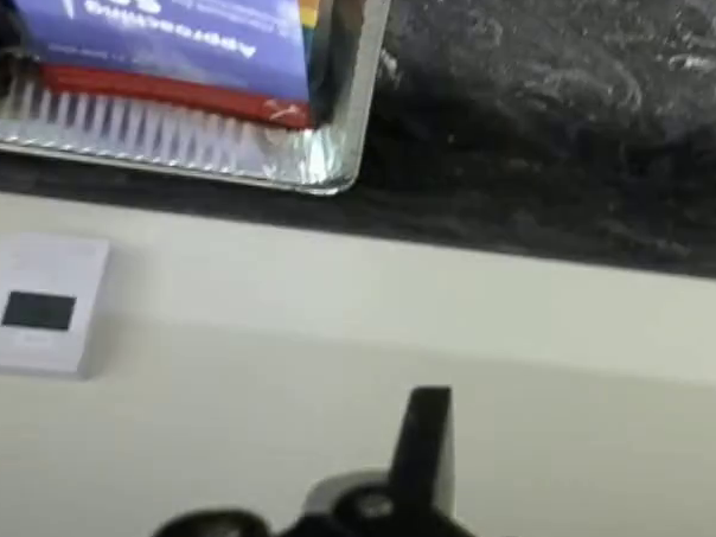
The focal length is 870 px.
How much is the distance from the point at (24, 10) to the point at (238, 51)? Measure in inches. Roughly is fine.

6 in

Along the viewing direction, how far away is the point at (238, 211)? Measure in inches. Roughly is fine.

31 in

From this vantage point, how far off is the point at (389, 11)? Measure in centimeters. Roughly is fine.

71 cm

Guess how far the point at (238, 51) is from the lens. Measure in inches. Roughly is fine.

28 in

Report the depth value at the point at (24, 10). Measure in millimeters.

710 mm

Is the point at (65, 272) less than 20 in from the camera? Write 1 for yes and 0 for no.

0

